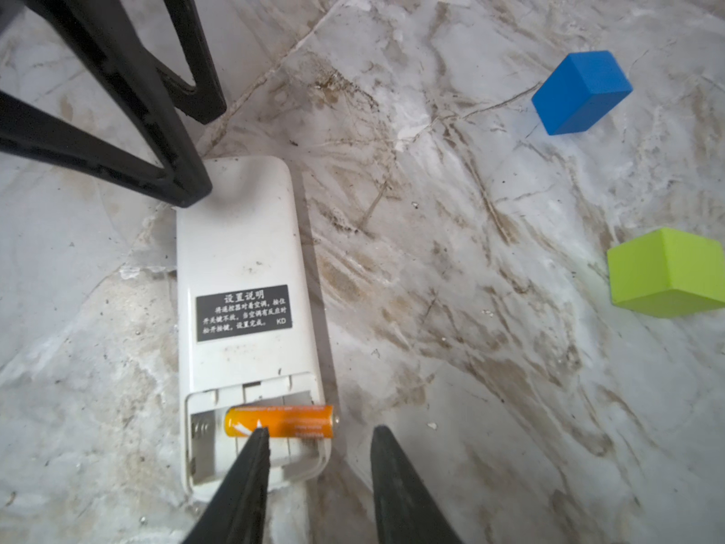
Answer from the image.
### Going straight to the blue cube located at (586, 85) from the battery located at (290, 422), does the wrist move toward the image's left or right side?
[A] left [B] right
[B]

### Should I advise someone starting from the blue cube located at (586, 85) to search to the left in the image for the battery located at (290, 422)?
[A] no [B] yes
[B]

